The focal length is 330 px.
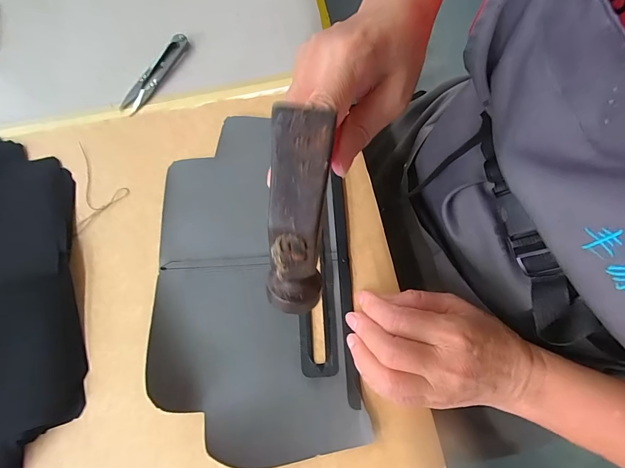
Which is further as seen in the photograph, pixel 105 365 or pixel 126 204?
pixel 126 204

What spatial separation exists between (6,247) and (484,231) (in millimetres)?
394

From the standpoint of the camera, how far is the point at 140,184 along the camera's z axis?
314 millimetres

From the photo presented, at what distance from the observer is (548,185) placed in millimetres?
193

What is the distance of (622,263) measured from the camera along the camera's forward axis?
0.170m

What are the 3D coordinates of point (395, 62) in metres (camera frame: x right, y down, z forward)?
(0.050, -0.104, 0.201)

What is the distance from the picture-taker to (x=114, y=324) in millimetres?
276

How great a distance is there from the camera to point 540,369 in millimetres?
244

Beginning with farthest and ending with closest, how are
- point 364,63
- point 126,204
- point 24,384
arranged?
point 126,204 → point 24,384 → point 364,63

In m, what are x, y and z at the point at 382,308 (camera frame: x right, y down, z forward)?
(0.051, 0.055, 0.246)

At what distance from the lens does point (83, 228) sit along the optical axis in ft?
0.986

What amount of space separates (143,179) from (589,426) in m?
0.403

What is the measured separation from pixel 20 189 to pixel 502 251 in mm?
421

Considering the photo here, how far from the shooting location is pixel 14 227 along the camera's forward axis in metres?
0.287

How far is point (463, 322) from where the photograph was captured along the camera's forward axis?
0.232 m

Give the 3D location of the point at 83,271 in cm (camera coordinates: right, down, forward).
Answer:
(-19.7, 3.2, 28.7)

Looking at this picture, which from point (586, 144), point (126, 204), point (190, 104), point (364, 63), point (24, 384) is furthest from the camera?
point (190, 104)

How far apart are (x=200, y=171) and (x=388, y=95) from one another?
190 mm

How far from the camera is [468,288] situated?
11.79 inches

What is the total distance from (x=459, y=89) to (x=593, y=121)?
292 mm

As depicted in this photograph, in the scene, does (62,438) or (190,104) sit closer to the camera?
(62,438)

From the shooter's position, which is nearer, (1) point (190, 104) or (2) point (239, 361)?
(2) point (239, 361)

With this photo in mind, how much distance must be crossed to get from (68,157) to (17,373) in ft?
0.634
